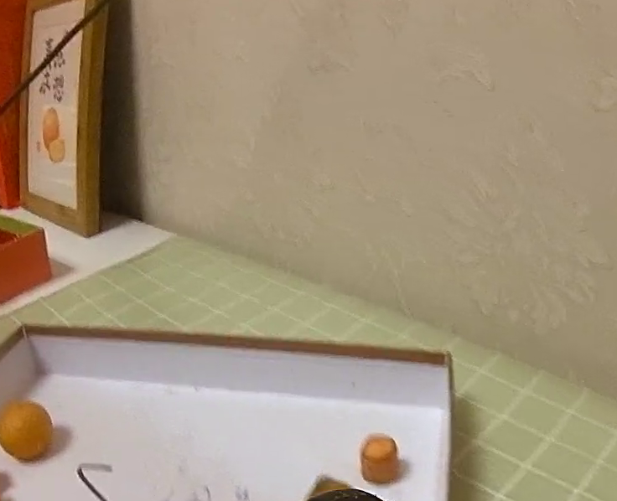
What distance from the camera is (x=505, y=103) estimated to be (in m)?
0.447

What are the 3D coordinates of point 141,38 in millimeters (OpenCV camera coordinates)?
(-206, -273, 740)

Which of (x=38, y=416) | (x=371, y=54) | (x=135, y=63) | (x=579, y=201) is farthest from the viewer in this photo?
(x=135, y=63)

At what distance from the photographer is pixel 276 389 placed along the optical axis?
42.9 cm

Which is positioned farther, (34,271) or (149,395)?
(34,271)

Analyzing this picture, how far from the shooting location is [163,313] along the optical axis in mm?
553

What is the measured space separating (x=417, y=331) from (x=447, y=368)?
0.114 metres

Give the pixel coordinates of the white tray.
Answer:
(438, 423)

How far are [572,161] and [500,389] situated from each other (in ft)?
0.573

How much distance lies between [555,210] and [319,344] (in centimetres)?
20.0

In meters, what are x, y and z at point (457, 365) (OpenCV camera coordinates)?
(0.113, 0.086, 0.463)

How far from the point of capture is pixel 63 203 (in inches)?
32.31

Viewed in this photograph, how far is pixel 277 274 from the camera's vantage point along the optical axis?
610 millimetres

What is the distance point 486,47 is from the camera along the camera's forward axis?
0.444 metres

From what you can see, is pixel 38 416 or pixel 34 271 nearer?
pixel 38 416

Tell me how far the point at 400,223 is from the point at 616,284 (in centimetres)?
19.6

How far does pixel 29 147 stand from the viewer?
0.899m

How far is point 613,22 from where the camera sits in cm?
37.2
